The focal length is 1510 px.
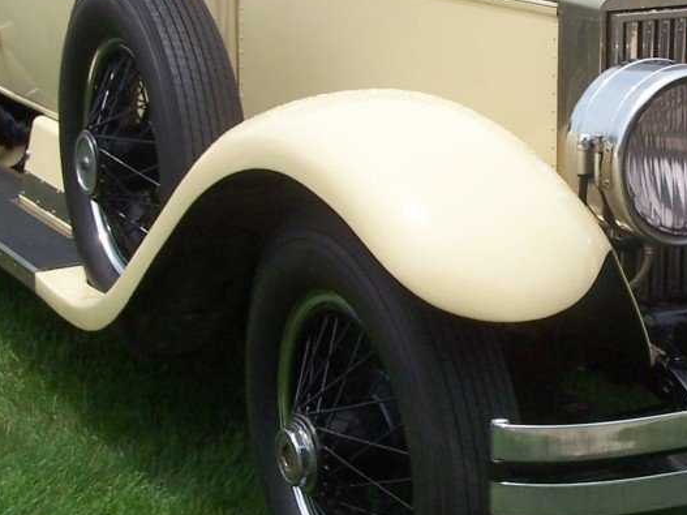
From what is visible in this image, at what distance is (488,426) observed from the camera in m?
2.47

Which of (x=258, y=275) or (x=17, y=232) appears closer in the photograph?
(x=258, y=275)

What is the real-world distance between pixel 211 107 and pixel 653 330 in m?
1.13

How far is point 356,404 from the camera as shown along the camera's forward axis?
2.80 m

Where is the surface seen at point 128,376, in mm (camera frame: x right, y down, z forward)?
(-582, 321, 4232)

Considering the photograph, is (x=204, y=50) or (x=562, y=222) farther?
(x=204, y=50)

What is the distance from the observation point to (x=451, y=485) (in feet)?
8.10

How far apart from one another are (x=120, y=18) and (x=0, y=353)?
134cm

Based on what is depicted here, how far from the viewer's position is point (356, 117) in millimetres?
2681

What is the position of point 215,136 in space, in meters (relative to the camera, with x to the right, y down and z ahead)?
(-0.28, -0.27, 3.33)

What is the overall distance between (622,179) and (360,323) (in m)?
0.53

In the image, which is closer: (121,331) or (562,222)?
(562,222)

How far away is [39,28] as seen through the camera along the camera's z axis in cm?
463

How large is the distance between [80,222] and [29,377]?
2.09 feet

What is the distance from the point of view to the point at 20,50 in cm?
480

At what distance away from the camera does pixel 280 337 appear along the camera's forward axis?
2952 millimetres

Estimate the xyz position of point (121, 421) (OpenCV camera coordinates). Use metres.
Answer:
(-0.56, 0.42, 3.96)

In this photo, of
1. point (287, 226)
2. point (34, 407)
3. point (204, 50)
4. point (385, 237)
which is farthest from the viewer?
point (34, 407)

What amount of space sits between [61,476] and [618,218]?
1680mm

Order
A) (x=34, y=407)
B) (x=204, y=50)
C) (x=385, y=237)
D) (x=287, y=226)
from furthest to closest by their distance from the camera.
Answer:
(x=34, y=407), (x=204, y=50), (x=287, y=226), (x=385, y=237)

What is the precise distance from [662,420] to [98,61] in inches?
75.7

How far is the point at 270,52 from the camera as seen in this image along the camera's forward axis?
12.0 feet

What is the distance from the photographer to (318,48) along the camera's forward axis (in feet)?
11.3
